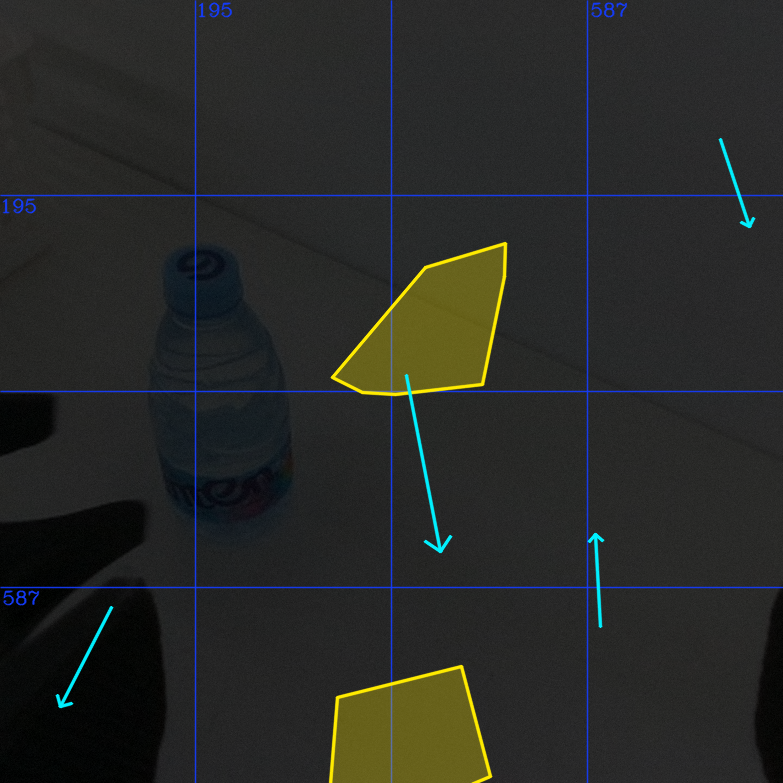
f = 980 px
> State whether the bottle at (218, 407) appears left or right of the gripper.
Easy: left.
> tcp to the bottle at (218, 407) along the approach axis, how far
0.307 m ahead.
